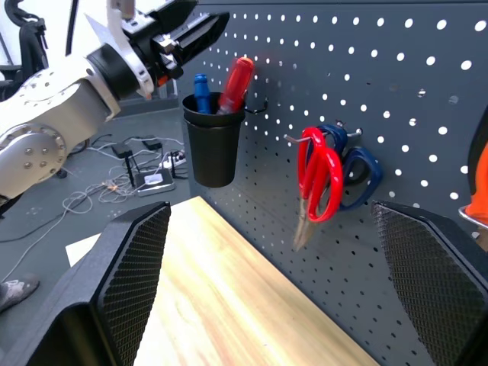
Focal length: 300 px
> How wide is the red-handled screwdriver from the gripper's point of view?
About 2.3cm.
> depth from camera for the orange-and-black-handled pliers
I'd say 19.0cm.
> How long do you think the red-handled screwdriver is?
It comes to about 6.8cm.
